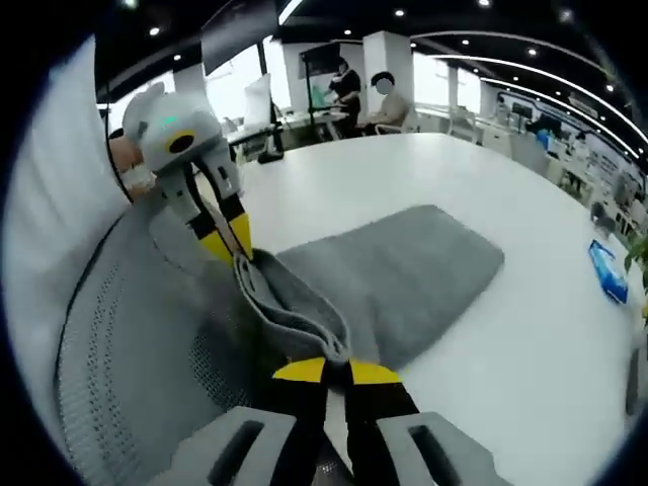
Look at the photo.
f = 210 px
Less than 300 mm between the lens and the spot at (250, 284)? Yep.
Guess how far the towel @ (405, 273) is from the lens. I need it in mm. 240 mm.
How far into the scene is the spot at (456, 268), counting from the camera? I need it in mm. 237 mm.
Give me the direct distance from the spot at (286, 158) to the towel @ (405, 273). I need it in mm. 622 mm.
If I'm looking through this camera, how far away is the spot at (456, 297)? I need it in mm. 211 mm.
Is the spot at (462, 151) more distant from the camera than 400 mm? Yep.
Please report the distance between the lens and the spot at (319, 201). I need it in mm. 408 mm.
